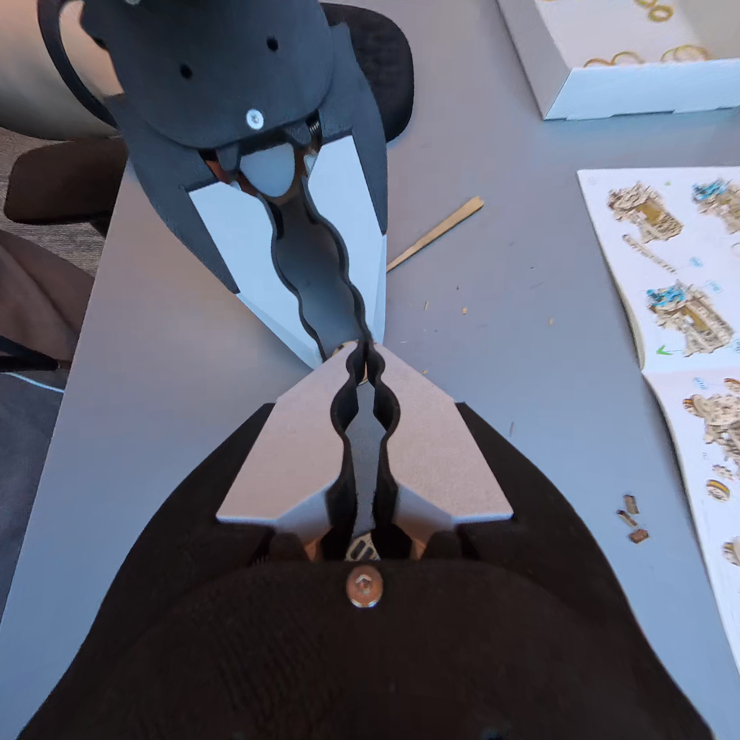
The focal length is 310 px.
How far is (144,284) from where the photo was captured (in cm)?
19.0

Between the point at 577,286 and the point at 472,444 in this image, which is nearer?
the point at 472,444

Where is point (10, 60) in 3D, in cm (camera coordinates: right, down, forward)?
(-20.2, -17.4, 17.5)

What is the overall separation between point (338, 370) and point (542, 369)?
5.38 inches

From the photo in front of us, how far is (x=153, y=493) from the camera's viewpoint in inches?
6.23

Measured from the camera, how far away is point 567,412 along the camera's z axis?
17.9 centimetres

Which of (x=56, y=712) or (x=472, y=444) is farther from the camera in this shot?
(x=472, y=444)

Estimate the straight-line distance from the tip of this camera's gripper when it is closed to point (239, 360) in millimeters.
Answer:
79

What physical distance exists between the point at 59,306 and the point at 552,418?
315mm

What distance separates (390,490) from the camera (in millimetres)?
71

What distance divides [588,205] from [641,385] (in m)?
0.131

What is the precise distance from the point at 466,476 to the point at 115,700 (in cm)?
6.7

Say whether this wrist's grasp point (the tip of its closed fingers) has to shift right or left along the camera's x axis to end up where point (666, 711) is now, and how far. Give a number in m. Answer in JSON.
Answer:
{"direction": "right", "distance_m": 0.041}

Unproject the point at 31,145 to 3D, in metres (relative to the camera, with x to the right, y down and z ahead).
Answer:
(-1.188, -0.787, 1.090)

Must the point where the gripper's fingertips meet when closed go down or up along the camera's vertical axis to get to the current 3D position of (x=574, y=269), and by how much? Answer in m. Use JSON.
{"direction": "up", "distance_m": 0.053}

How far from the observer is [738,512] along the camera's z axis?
0.538 ft

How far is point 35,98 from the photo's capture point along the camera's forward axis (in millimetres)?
190

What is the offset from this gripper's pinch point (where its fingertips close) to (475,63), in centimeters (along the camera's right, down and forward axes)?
(8.9, -24.0, 10.3)

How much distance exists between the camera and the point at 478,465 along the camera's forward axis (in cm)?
7.6

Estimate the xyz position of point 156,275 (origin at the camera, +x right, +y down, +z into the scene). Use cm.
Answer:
(-13.2, -5.8, 19.1)

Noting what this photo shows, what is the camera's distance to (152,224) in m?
0.201

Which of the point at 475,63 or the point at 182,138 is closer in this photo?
the point at 182,138

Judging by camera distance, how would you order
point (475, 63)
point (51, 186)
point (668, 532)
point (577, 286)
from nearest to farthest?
point (668, 532) < point (577, 286) < point (475, 63) < point (51, 186)

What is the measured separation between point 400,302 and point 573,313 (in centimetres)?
11.0

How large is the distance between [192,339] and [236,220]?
0.281 ft

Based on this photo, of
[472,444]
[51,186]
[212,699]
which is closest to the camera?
[212,699]

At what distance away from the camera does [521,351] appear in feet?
0.617
